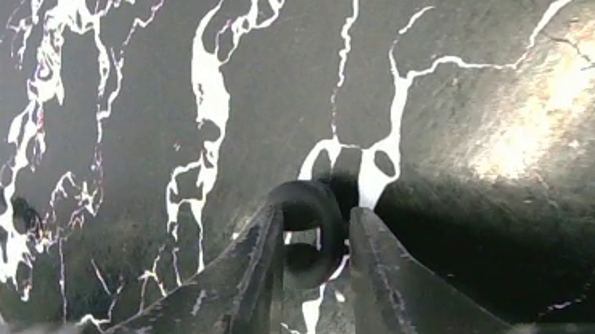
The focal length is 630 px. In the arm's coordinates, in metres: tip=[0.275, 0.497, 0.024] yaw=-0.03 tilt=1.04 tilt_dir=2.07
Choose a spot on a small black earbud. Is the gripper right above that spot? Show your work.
Small black earbud: pixel (314, 220)
Where the gripper would land: (321, 217)
Offset right in the image ≈ -0.002 m
Offset up in the image ≈ -0.001 m
Image right, in the arm's axes = (cos(yaw), sin(yaw)) = (cos(-0.03), sin(-0.03)) = (1.000, -0.030)
Image up, in the arm's axes = (-sin(yaw), cos(yaw)) = (0.030, 1.000)
Move = offset right × image right + offset up × image up = -0.002 × (1.000, -0.030) + (-0.001) × (0.030, 1.000) = (-0.002, -0.001) m
Target = tip + move = (0.275, 0.497) + (-0.002, -0.001) = (0.273, 0.496) m
Length of the move = √((-0.002)² + (-0.001)²) = 0.002 m
Lined up (within 0.02 m)? 0.002 < 0.02, so yes
